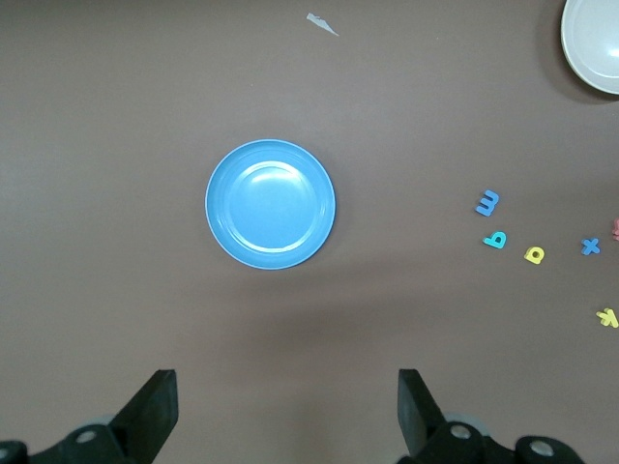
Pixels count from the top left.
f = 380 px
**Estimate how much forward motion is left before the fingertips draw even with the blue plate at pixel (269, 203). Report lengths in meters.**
Around 0.43m forward.

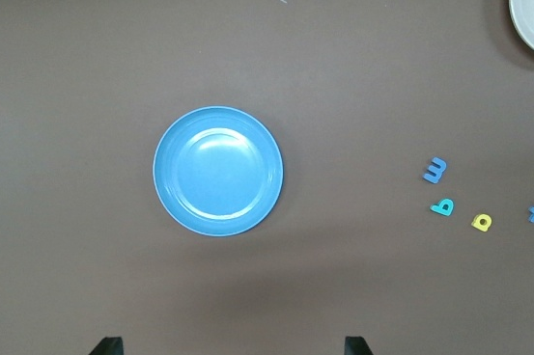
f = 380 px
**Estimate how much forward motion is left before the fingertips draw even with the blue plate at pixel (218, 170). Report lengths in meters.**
Around 0.43m forward.

